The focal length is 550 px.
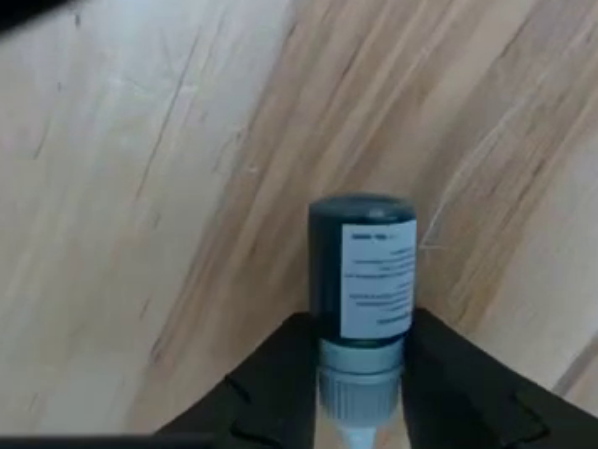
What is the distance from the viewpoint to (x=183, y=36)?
9.4cm

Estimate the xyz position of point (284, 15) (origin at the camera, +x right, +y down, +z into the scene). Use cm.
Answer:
(-0.2, -3.5, 9.3)

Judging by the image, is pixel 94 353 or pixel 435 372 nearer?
pixel 435 372

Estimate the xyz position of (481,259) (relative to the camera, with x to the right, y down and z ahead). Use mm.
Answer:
(34, 7, 101)

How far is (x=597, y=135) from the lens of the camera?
0.097 meters

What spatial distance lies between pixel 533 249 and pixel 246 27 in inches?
2.58

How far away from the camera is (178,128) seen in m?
0.097

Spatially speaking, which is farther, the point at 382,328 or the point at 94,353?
the point at 94,353

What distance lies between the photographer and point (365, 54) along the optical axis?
0.094m

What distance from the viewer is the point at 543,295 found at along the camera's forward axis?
103mm

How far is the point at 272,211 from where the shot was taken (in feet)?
0.327

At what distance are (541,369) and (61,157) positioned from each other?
0.326 ft

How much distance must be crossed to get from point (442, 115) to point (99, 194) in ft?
0.206

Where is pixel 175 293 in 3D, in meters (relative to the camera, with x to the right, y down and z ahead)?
(-0.023, 0.013, 0.103)

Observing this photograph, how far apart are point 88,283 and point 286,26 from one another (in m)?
0.059

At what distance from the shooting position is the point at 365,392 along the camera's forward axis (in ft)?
0.284

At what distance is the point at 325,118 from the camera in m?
0.096

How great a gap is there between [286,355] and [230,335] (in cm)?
2.5

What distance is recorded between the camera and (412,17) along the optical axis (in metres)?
0.093

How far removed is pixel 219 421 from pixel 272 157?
50 mm
